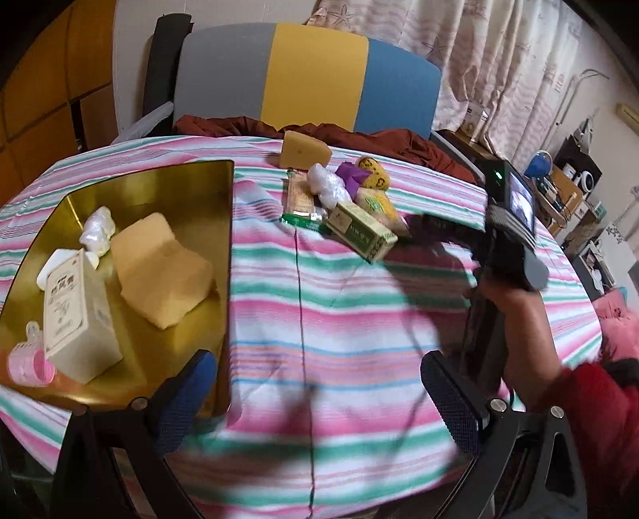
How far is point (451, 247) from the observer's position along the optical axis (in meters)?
0.322

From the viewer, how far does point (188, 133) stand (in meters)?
0.421

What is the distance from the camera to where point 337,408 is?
0.534ft

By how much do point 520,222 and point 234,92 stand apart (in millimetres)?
990

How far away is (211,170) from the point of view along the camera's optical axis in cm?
26.0

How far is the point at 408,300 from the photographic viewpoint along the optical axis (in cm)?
23.9

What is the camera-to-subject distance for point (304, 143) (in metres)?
0.332

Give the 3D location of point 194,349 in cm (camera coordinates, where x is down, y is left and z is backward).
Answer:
(5.6, 9.7, -17.0)

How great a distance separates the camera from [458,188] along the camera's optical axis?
1.611 ft

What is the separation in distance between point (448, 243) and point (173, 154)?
1.588 feet

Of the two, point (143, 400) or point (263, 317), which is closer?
point (143, 400)

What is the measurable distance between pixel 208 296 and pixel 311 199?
167mm

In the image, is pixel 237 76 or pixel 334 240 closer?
pixel 334 240

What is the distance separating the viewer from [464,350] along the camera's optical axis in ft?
0.659

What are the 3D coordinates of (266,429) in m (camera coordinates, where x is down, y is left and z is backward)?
(0.104, 0.035, -0.144)

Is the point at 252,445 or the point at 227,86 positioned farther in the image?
the point at 227,86

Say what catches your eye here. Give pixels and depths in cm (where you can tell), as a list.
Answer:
- green box [362, 232]: 24.6 cm
- sponge [164, 272]: 16.8 cm
- cream box [76, 315]
- gold tray [176, 188]: 26.5 cm
- white wad [98, 232]
- pink hair roller [30, 365]

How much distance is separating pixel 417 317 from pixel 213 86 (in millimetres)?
1025
